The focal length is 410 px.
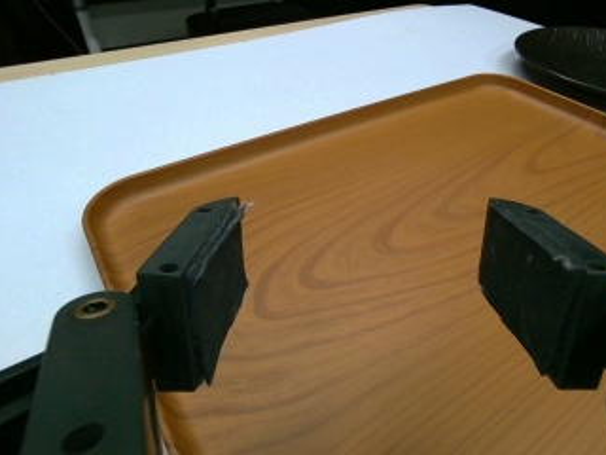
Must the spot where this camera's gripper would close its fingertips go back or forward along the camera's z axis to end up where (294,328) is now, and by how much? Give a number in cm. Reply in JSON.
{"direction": "forward", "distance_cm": 7.9}

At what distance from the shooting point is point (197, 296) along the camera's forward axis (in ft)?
0.250

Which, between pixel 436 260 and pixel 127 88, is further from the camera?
pixel 127 88

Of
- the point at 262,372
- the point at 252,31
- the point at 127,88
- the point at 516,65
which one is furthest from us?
the point at 252,31

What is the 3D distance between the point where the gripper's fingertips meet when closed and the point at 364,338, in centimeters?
9.4

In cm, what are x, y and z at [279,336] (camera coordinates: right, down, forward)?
(-1.0, 4.8, 18.4)

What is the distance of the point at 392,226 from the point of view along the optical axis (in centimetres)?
23.5

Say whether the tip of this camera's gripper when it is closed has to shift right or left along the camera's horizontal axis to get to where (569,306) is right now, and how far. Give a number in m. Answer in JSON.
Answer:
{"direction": "right", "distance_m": 0.034}

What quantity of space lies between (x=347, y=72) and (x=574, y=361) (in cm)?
38.3

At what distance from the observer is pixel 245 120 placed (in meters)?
0.336

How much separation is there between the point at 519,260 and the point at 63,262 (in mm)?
218

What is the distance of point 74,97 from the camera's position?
36.3 centimetres

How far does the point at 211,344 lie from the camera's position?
0.270 feet

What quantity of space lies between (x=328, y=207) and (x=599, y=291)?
0.186m

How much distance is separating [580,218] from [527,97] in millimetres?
171

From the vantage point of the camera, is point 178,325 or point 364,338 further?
point 364,338

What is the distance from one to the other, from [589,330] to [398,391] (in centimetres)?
10.6

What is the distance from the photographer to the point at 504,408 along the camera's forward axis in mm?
157

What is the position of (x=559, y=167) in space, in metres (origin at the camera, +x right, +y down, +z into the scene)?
(0.183, -0.043, 0.278)

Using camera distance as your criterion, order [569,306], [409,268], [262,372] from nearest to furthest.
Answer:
[569,306], [262,372], [409,268]

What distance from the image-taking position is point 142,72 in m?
0.405

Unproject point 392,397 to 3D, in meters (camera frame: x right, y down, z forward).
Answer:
(0.036, 0.068, 0.163)

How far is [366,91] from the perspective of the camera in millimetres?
379

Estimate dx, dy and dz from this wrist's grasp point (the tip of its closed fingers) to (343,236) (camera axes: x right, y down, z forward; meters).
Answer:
(0.009, 0.009, 0.124)

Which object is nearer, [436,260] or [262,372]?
[262,372]

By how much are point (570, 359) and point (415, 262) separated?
143 millimetres

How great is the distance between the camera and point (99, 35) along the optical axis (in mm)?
1529
